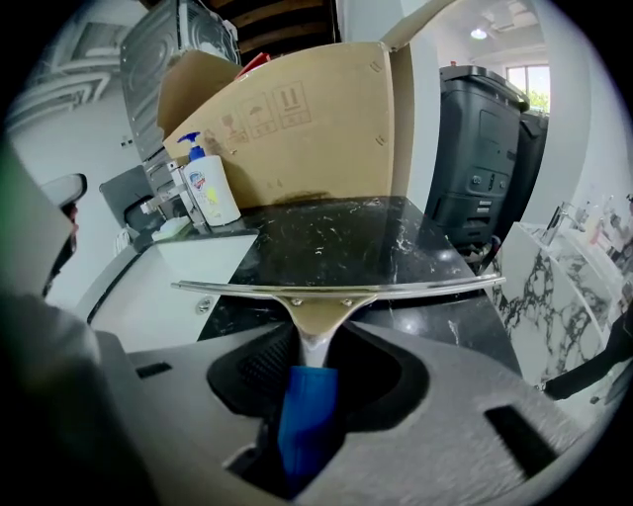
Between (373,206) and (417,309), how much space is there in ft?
0.684

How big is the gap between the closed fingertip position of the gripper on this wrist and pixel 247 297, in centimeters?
7.2

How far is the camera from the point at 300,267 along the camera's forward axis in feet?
0.566

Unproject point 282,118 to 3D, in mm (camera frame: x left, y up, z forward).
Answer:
(60, 220, 198)

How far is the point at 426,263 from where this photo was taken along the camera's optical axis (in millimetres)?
148

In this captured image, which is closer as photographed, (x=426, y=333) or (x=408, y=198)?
(x=426, y=333)

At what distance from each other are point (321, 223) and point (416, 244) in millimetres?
145

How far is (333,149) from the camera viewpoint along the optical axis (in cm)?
23.9

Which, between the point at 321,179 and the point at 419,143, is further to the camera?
the point at 419,143

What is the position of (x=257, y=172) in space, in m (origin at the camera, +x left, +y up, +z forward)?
(0.126, 0.160, 0.279)

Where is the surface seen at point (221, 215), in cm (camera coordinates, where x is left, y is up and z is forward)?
(20.9, 7.1, 28.4)

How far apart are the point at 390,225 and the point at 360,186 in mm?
127

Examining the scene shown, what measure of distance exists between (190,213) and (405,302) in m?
0.461

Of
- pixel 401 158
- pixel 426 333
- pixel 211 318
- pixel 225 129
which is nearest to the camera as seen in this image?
pixel 426 333

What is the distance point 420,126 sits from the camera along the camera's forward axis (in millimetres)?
326

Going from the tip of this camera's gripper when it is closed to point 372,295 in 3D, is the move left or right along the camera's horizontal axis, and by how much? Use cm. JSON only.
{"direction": "right", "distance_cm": 5.6}

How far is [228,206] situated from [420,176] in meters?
0.594

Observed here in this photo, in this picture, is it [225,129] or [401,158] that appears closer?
[225,129]

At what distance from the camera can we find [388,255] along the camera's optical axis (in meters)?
0.167

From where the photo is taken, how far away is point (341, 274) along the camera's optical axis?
15.6 cm

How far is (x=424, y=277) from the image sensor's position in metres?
0.135

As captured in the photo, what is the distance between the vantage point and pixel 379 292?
12.8 centimetres

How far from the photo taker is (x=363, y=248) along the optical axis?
0.599 ft

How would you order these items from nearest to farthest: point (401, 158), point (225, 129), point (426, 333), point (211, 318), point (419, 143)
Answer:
point (426, 333) → point (211, 318) → point (225, 129) → point (419, 143) → point (401, 158)

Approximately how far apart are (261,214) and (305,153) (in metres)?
0.153

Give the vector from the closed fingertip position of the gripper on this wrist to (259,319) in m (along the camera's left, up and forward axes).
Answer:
(0.046, -0.011, 0.015)
